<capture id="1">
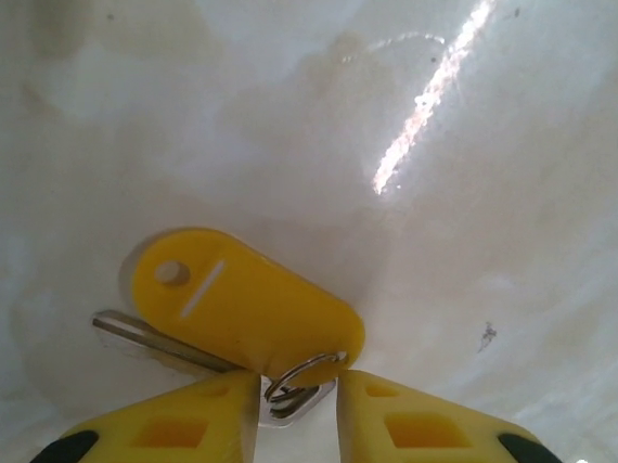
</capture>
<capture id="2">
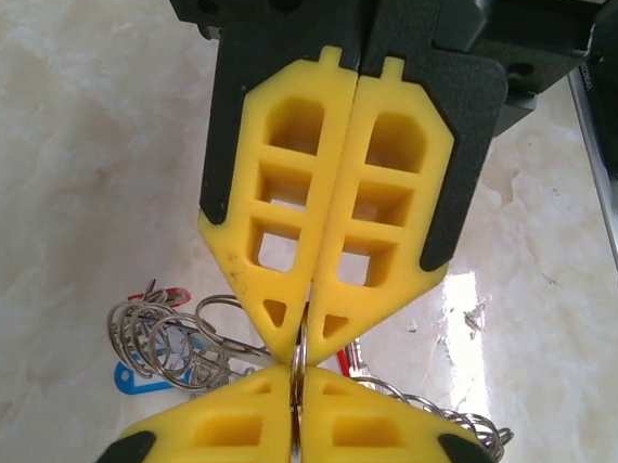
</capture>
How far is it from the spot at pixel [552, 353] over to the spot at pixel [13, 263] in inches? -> 13.4 in.
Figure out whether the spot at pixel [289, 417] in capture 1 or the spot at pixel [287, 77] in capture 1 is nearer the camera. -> The spot at pixel [287, 77] in capture 1.
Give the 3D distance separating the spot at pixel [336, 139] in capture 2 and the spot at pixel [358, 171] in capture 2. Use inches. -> 0.3 in.
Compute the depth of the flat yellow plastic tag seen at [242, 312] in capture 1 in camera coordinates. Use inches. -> 3.2 in.
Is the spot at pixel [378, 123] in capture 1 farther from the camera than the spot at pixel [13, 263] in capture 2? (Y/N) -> N.
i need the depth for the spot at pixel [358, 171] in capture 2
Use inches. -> 3.2 in.
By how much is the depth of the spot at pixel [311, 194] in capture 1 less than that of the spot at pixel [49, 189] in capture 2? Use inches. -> 8.3 in.
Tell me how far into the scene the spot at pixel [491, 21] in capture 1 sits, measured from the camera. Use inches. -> 2.5 in.
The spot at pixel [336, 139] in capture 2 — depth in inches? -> 3.1 in.
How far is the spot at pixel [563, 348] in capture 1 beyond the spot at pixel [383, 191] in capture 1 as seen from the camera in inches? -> 1.3 in.
